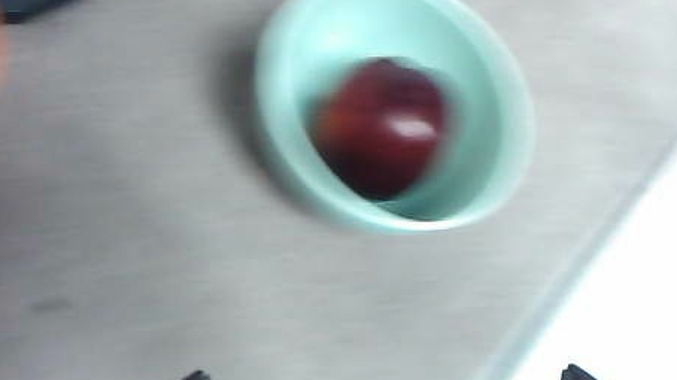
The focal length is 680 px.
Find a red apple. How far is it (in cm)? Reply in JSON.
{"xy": [379, 130], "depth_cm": 28.3}
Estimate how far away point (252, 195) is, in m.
0.305
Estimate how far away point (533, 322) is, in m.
0.352
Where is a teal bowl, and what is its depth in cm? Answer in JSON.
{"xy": [345, 21], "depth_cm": 31.6}
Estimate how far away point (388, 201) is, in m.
0.317
